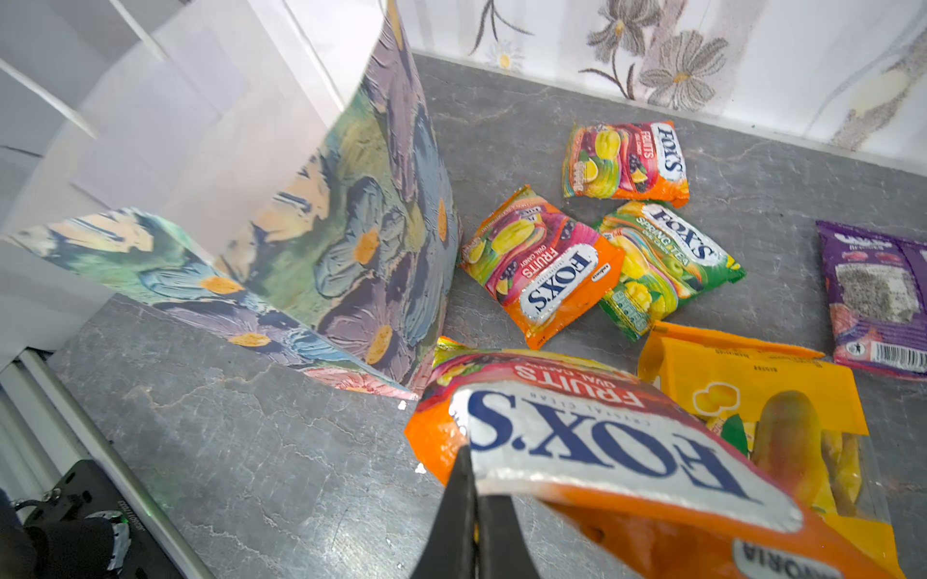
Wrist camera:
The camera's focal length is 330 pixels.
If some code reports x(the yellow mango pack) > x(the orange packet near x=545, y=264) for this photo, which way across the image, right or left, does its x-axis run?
right

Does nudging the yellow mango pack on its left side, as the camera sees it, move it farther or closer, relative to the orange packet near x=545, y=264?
farther

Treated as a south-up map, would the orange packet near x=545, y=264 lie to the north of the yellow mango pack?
no

